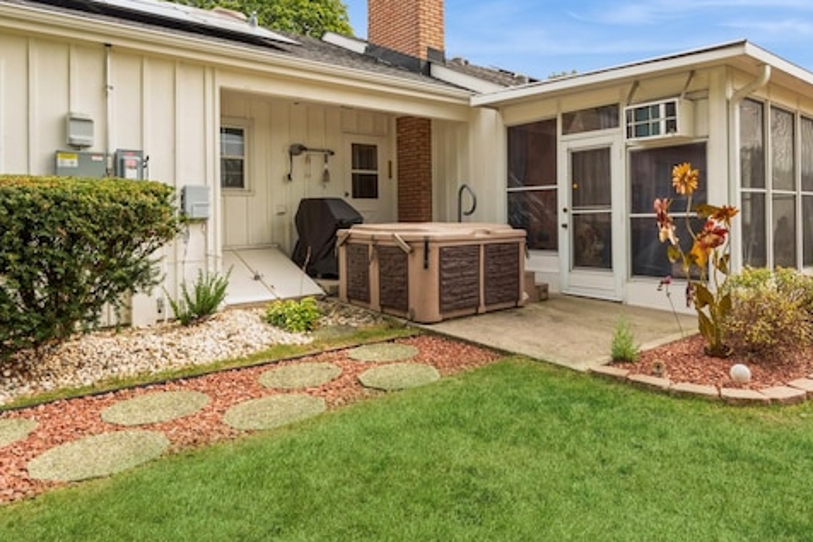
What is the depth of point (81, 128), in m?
4.852
